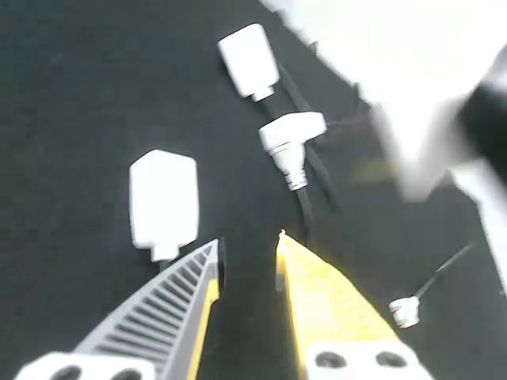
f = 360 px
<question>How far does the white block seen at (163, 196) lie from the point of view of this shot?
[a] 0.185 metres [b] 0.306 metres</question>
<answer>a</answer>
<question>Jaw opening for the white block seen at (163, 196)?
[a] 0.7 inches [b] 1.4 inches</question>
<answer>b</answer>
